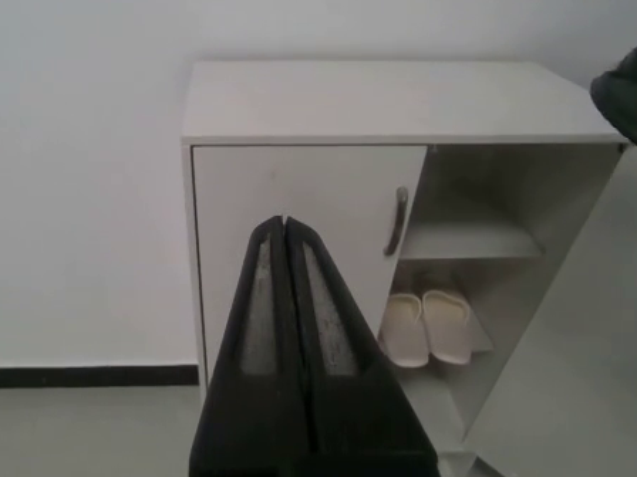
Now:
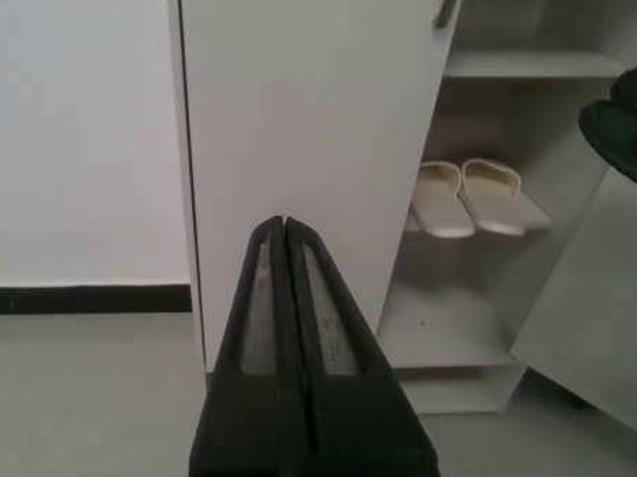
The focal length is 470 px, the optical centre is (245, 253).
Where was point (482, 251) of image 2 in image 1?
hidden
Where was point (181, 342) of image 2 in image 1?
[188, 413]
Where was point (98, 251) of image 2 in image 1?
[120, 340]
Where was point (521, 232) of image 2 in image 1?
[466, 359]
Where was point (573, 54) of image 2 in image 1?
[505, 231]
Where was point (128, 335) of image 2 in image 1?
[145, 408]
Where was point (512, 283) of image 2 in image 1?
[465, 382]
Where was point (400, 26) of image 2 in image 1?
[361, 259]
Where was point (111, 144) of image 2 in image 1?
[134, 264]
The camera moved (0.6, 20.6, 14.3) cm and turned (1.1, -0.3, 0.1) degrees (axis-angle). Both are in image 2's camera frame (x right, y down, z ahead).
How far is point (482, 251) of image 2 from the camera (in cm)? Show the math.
In image 1: hidden, so can't triangulate
Depth by eye ≈ 78.3 cm
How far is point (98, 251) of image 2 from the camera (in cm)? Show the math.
In image 1: (120, 340)
Lens distortion: small
Without the rotation = (120, 340) rotated by (-1.1, 0.3, -0.1) degrees = (122, 349)
Parallax in y = 349 - 251 = 98 px
Pixels from centre = 349 - 253 = 96 px
Depth = (focal length * move down - pixels from centre * move ahead) / parallax = (470 * 20.6 - 96 * 14.3) / 98 = (9682 - 1372.8) / 98 = 8309.2 / 98 = 84.8 cm
